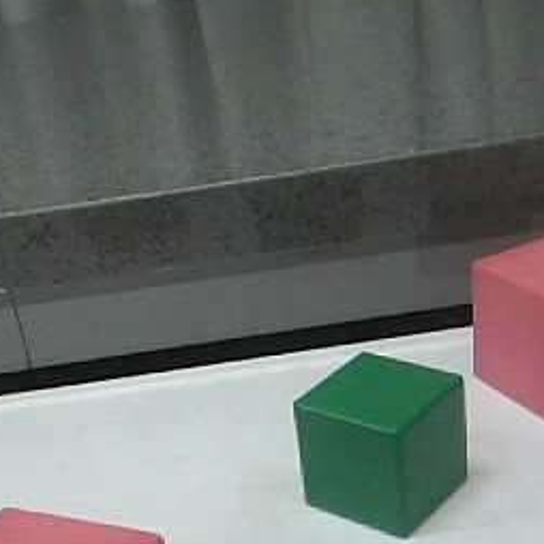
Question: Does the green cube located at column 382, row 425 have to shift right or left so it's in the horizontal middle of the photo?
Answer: left

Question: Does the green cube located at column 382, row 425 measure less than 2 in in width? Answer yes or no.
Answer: no

